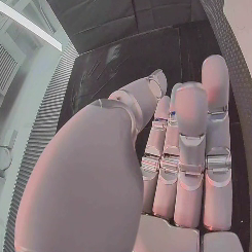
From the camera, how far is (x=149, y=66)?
938 mm

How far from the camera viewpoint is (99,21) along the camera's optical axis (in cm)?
105.4

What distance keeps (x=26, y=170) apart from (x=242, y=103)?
1522 millimetres

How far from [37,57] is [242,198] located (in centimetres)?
260.3

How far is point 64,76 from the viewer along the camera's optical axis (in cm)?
132.6

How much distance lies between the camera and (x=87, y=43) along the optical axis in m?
1.231

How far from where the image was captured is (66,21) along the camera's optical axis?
3.416 ft

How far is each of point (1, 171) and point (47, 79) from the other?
1049 mm

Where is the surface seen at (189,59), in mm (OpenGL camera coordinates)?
(428, 364, -845)

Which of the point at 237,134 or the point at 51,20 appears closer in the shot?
the point at 237,134

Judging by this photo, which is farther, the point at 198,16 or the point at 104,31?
the point at 104,31

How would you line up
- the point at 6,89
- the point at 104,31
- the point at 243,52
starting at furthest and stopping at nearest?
the point at 6,89 > the point at 104,31 > the point at 243,52

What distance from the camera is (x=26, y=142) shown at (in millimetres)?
1224

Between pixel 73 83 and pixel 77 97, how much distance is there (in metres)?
0.165

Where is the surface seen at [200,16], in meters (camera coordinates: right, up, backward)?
(0.603, 0.718, -0.904)

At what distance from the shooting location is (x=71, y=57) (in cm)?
140.8

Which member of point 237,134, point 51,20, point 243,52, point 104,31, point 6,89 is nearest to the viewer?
point 243,52

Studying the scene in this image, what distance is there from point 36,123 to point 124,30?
111.5cm

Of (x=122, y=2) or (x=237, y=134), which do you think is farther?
(x=122, y=2)

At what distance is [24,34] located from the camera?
1601 mm

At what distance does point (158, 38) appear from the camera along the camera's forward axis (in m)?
1.011

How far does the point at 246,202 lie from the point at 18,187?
1749mm

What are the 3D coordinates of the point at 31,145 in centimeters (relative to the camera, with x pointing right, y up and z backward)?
(-92.9, -14.6, -117.6)
